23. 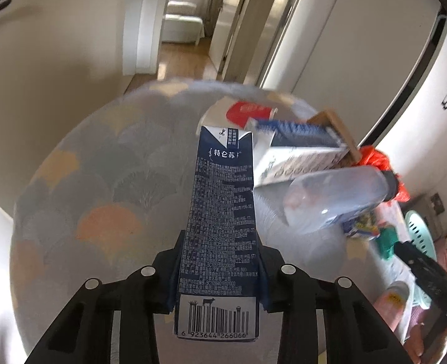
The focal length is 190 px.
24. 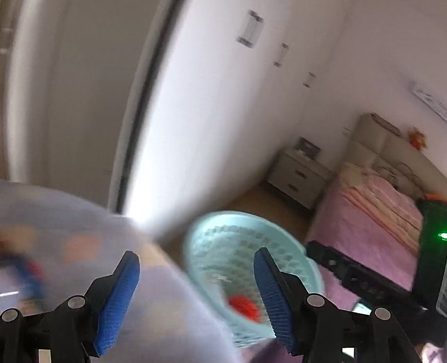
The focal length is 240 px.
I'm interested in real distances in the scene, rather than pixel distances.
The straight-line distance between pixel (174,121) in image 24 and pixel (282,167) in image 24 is one hundred fifty-nine centimetres.
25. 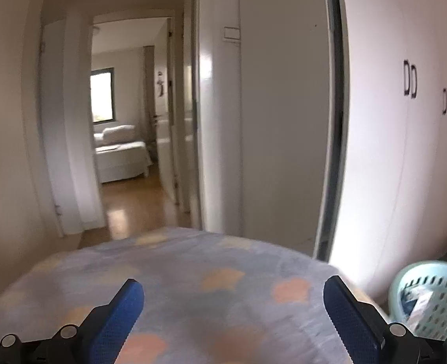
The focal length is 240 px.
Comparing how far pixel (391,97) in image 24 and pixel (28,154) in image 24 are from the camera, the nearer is pixel (28,154) in image 24.
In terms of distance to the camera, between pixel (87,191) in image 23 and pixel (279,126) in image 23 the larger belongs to pixel (279,126) in image 23.
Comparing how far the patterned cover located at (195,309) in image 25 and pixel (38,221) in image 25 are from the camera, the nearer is the patterned cover located at (195,309) in image 25.
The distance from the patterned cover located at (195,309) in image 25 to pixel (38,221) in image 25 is ninety-six centimetres.
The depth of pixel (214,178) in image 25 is one hundred five centimetres.
